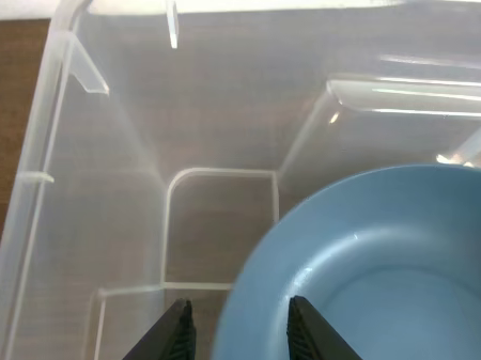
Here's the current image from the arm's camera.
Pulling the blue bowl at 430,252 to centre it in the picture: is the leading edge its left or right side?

Left

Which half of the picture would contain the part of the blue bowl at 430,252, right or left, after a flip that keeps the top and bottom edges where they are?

Left

